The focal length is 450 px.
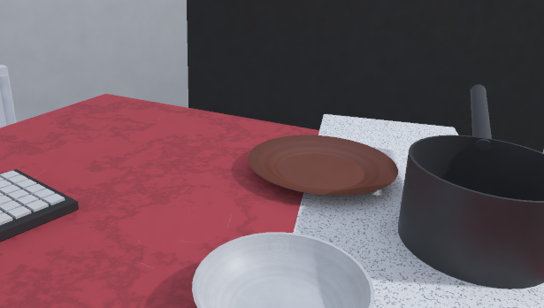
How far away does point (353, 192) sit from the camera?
56.7cm

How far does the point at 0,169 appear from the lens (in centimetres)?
61.6

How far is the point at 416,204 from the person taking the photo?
46.2 centimetres

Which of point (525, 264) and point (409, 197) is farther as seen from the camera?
point (409, 197)

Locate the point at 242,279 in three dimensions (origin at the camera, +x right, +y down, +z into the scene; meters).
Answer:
(-0.026, 0.113, 0.414)

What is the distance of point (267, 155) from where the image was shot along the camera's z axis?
0.675m

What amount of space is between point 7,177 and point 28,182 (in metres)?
0.033

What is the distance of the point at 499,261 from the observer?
41.8 centimetres

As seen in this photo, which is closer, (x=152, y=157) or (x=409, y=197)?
(x=409, y=197)

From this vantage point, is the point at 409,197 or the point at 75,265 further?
the point at 409,197

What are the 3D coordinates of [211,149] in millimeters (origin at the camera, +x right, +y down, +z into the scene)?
(-95, -8, 719)

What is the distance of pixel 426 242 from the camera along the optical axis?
17.89 inches

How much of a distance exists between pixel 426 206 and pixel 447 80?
2.267ft

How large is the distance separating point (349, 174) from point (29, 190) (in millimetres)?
406

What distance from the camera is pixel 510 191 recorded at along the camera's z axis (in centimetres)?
54.1

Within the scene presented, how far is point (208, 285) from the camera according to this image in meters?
0.385

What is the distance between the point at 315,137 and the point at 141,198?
0.304m
